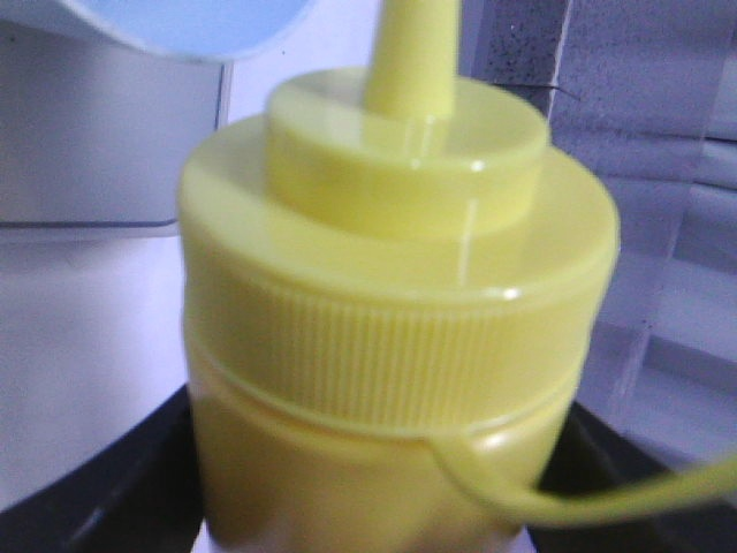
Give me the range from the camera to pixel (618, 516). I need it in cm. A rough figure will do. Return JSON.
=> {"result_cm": 7}
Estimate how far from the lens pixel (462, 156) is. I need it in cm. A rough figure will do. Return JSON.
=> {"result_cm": 7}
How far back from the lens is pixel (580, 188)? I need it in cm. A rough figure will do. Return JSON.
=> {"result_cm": 8}
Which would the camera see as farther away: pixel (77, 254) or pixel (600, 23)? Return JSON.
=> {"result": "pixel (600, 23)"}
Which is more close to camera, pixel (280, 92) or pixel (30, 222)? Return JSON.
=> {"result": "pixel (280, 92)"}
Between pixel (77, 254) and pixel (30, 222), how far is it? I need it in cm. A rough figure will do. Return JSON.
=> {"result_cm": 5}
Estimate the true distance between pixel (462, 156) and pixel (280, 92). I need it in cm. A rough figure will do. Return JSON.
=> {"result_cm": 3}
